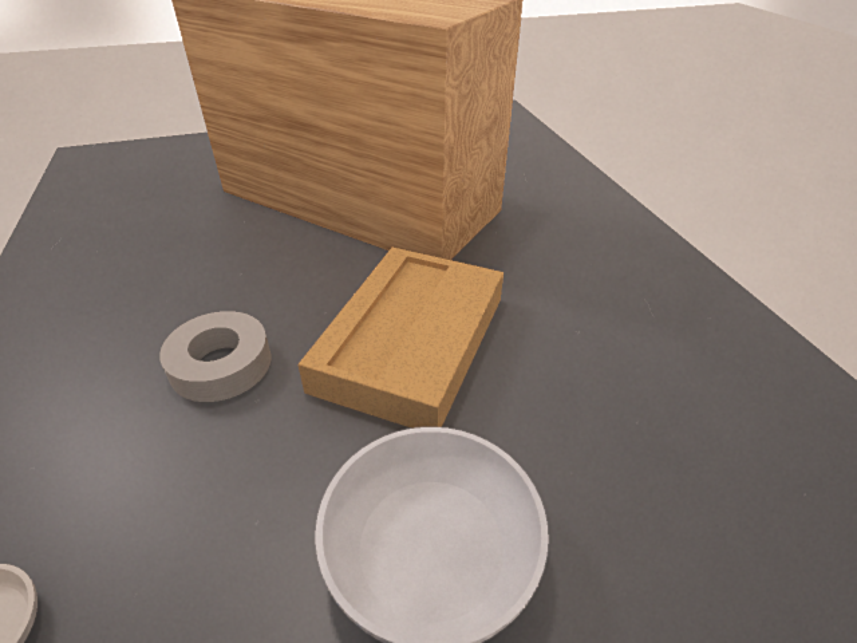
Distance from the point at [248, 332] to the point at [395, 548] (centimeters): 17.4
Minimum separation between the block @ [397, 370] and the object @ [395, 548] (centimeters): 1.8
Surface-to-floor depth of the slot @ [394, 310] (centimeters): 0.5
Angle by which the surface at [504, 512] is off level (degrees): 40
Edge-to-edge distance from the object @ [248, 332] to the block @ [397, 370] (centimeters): 3.2
